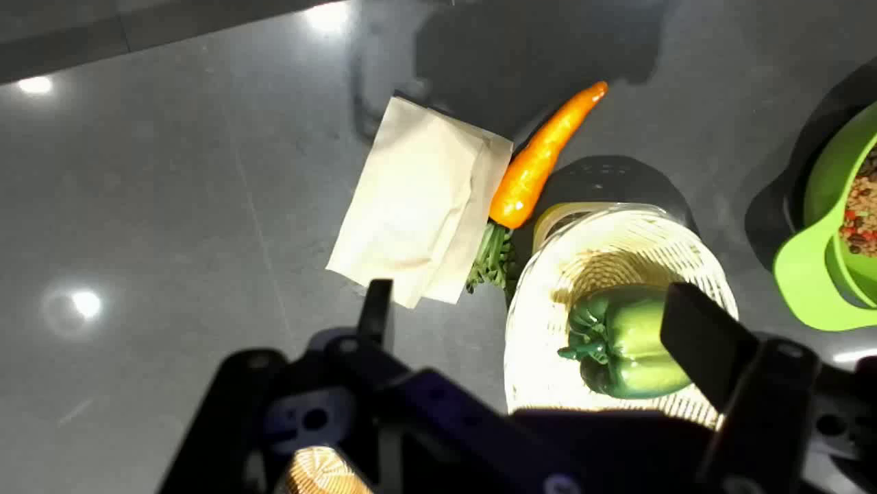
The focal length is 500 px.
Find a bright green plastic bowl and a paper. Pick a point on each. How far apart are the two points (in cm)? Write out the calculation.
Bright green plastic bowl: at (814, 263), depth ~ 36.0 cm
Paper: at (436, 162), depth ~ 41.8 cm
Difference across the image ~ 28.3 cm
Depth difference = 41.8 - 36.0 = 5.8 cm
Total distance = sqrt(difference across the image**2 + depth difference**2) = sqrt(28.3**2 + 5.8**2) = 28.9 cm
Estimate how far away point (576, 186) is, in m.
0.438
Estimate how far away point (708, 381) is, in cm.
13.5
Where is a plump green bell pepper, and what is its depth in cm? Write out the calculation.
Pixel: (632, 369)
Edges: (603, 289), (632, 398)
Span in pixels = sqrt((632 - 603)**2 + (398 - 289)**2) = 113 px
True span ~ 7.3 cm
Distance = focal length * true span / span in pixels = 500 * 7.3 / 113 = 32.3 cm
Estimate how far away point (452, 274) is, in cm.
43.1
